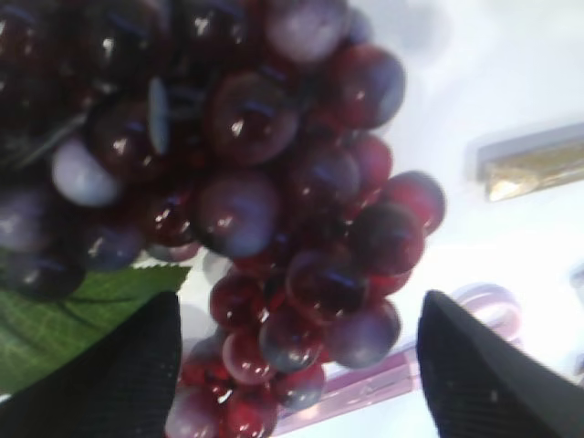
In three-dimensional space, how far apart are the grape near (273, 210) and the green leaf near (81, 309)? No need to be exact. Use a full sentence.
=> The green leaf near (81, 309) lies at a distance from the grape near (273, 210) of about 0.07 m.
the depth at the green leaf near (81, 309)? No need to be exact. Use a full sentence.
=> The distance between the camera and the green leaf near (81, 309) comes out to 0.13 m.
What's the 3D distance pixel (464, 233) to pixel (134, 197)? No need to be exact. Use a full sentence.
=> In the real scene, pixel (464, 233) and pixel (134, 197) are separated by 0.12 m, point to point.
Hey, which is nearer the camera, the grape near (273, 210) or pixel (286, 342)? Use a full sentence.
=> Looking at the grape near (273, 210) and pixel (286, 342), what sits nearer the lens is the grape near (273, 210).
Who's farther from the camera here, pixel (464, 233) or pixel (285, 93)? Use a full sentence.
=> Of pixel (464, 233) and pixel (285, 93), the more distant from the viewpoint is pixel (464, 233).
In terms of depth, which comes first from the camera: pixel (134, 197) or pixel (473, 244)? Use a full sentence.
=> Comparing pixel (134, 197) and pixel (473, 244), the smaller distance from the camera belongs to pixel (134, 197).
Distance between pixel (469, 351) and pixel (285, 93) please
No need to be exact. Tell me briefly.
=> distance from pixel (469, 351) to pixel (285, 93) is roughly 0.06 m
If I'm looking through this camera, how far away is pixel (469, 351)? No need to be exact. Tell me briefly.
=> The scene depth at pixel (469, 351) is 0.09 m.
